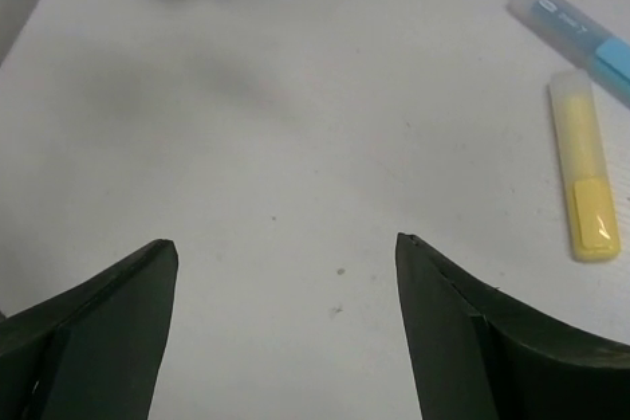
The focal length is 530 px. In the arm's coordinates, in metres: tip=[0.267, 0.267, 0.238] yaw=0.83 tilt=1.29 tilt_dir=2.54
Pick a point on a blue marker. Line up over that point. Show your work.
Blue marker: pixel (597, 46)
Going straight down, the gripper lands at: (450, 327)
Gap right in the picture ≈ 0.112 m
Gap up in the picture ≈ 0.157 m
Picture right, in the arm's axes = (cos(yaw), sin(yaw)) = (cos(0.83), sin(0.83)) = (0.675, 0.738)
Picture up, in the arm's axes = (-sin(yaw), cos(yaw)) = (-0.738, 0.675)
Move = gap right × picture right + gap up × picture up = 0.112 × (0.675, 0.738) + 0.157 × (-0.738, 0.675) = (-0.040, 0.189) m
New position = tip + move = (0.267, 0.267) + (-0.040, 0.189) = (0.227, 0.456) m
Distance to move = √((-0.040)² + 0.189²) = 0.193 m
Lined up already (within 0.02 m)? 0.193 ≥ 0.02, so no
